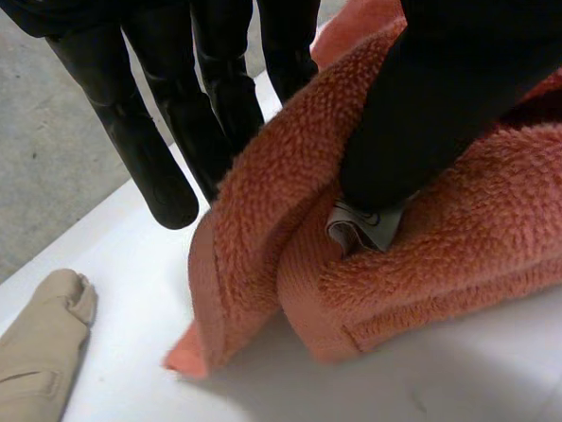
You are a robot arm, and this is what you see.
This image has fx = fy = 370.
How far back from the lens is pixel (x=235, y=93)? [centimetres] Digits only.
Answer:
14.3
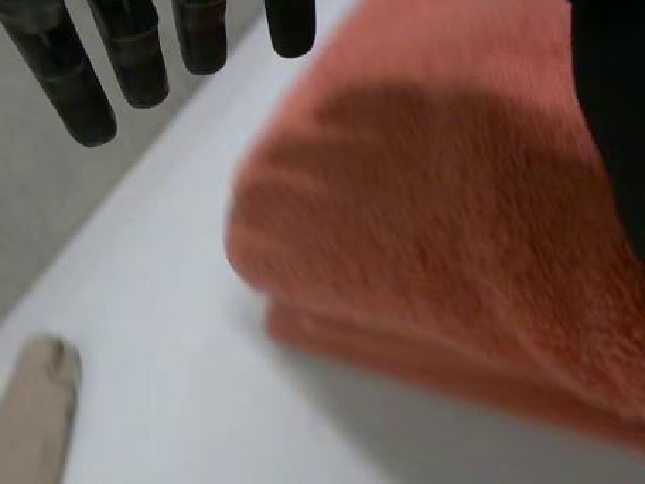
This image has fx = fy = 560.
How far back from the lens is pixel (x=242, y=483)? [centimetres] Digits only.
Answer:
19.5
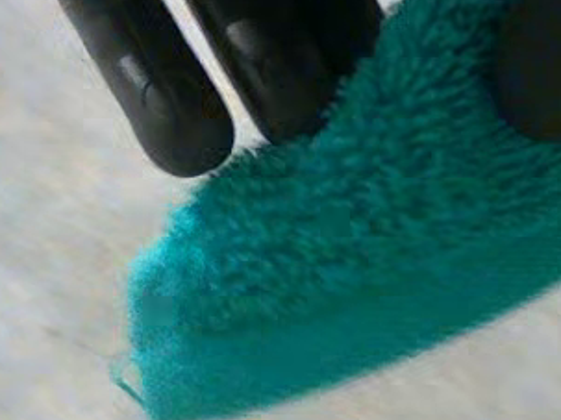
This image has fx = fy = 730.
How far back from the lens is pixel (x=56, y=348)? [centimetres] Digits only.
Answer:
68.1
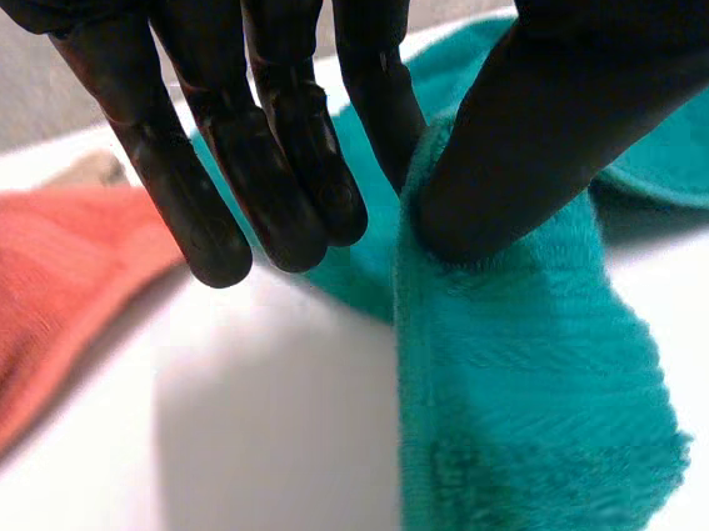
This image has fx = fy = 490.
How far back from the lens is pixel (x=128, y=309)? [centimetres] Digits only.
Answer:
22.8
